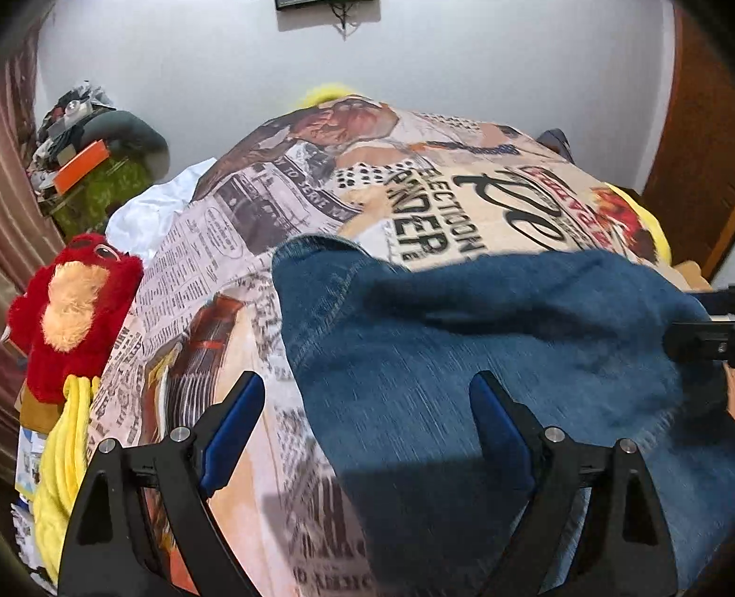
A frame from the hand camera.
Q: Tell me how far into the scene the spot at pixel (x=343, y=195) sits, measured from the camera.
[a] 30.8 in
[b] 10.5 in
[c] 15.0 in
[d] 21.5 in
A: [c]
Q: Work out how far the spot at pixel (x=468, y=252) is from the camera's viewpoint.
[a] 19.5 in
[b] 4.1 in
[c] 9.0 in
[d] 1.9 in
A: [c]
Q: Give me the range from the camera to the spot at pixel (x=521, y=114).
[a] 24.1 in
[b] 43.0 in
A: [b]
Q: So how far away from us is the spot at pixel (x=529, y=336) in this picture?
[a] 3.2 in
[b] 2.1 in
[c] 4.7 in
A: [c]
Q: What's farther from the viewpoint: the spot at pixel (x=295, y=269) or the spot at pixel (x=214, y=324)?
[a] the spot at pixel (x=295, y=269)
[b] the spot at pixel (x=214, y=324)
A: [b]
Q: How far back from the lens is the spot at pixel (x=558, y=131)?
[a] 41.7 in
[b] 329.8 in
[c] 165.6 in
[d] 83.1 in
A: [a]
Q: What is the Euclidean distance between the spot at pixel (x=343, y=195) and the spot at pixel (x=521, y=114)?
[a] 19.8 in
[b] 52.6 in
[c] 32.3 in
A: [b]
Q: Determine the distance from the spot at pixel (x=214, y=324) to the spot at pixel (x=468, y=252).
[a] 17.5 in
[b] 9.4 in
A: [b]
